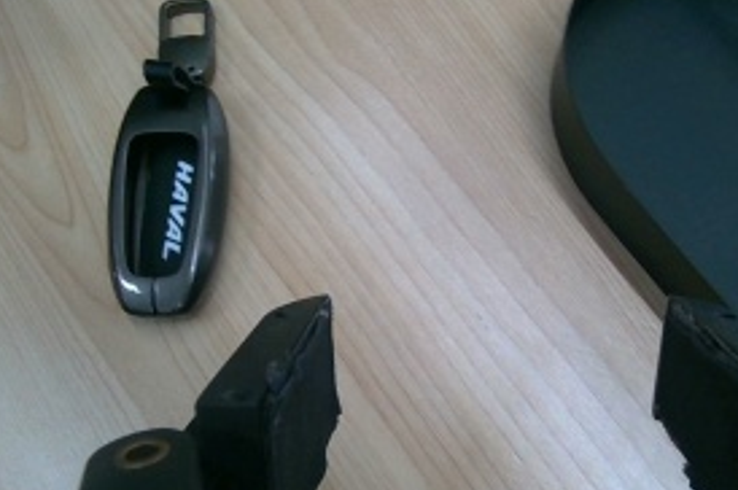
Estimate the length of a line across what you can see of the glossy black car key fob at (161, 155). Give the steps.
Real size: about 3.8 cm
Endpoints: (117, 153), (228, 159)
Apparent size = sqrt((228 - 117)^2 + (159 - 153)^2) = 111 px
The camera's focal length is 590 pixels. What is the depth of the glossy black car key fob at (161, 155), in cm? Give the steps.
Depth = focal length * real size / apparent size = 590 * 3.8 / 111 = 20.2 cm
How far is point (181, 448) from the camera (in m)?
0.066
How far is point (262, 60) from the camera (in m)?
0.238
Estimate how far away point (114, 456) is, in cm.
6.6
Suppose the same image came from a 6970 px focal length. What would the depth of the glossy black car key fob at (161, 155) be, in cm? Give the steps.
Depth = focal length * real size / apparent size = 6970 * 3.8 / 111 = 238.6 cm
